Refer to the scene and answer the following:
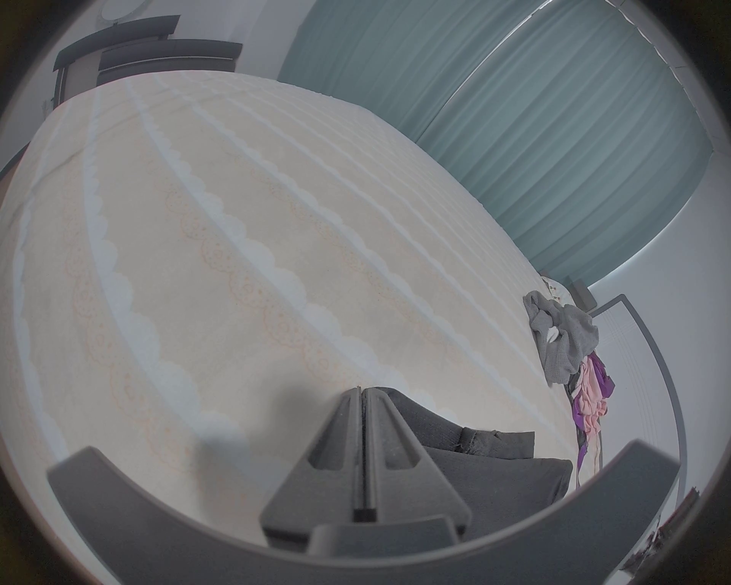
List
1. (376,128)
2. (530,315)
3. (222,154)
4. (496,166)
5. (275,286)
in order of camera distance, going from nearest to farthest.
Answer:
(275,286)
(222,154)
(530,315)
(376,128)
(496,166)

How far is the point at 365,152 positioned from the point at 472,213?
42.6cm

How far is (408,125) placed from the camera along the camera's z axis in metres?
1.106

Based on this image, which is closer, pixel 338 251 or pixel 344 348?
pixel 344 348

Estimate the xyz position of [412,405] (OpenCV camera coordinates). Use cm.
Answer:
(2.8, 6.7, 10.7)

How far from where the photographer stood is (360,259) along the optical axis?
0.158 metres

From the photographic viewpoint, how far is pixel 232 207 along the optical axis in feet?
0.387

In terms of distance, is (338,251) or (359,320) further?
(338,251)

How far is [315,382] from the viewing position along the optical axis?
3.68 inches

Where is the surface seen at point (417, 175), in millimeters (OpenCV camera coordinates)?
(127, -283, 426)

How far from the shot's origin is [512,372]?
0.658 feet

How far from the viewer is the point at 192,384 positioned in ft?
0.208

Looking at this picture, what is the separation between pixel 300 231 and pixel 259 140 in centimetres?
15.6

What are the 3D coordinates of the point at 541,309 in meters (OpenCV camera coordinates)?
(0.414, 0.038, 0.366)

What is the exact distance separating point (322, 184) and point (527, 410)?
0.358 m

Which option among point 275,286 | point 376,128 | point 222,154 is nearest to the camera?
point 275,286

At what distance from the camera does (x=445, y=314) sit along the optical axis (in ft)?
0.591

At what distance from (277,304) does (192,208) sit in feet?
0.305

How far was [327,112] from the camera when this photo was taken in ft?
1.314

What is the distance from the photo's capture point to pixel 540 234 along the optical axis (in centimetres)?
108.1

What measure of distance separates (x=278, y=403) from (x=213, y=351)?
0.038 metres

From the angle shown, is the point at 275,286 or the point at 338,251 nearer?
the point at 275,286

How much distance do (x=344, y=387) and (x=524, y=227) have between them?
1.605 meters
